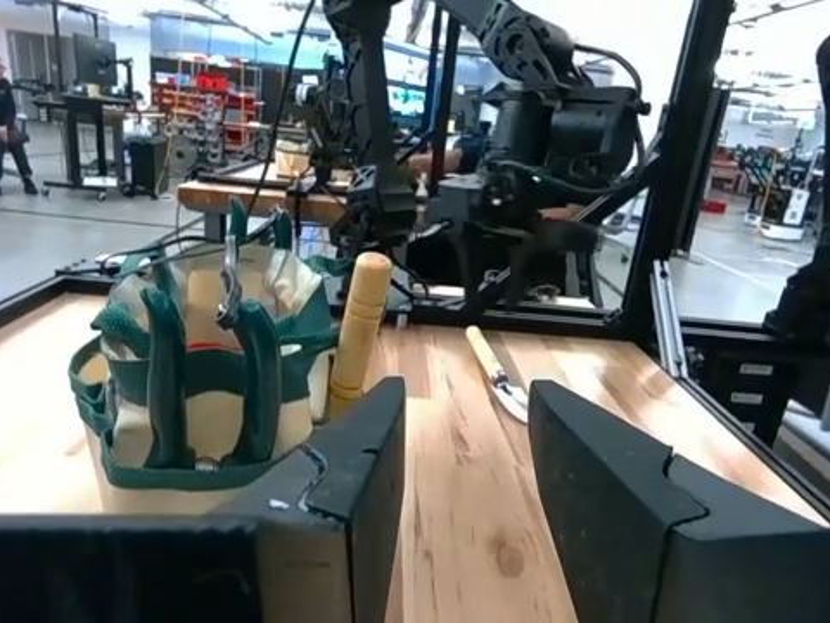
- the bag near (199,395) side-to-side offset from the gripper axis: 10 centimeters to the left
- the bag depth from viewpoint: 22 centimeters
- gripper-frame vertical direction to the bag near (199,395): down
